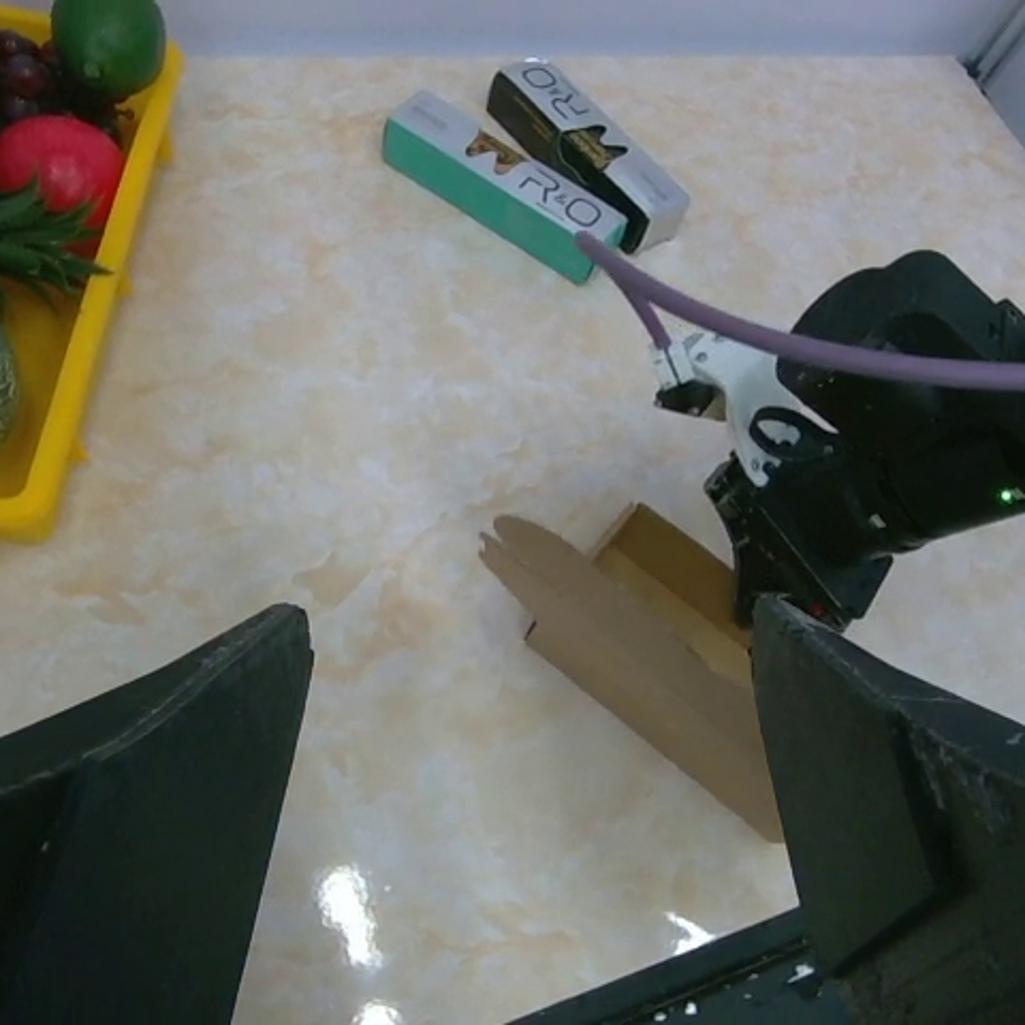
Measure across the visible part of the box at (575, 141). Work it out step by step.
Physical span: about 18.9 cm
Endpoints: (503, 69), (669, 235)
Apparent span = sqrt((669 - 503)^2 + (235 - 69)^2) = 235 px
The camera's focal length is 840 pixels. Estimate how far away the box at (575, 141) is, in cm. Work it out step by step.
Distance = focal length * physical span / apparent span = 840 * 18.9 / 235 = 67.6 cm
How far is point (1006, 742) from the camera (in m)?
0.084
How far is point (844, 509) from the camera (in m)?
0.378
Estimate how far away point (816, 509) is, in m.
0.388
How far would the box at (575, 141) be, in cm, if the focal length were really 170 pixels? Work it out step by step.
Distance = focal length * physical span / apparent span = 170 * 18.9 / 235 = 13.7 cm
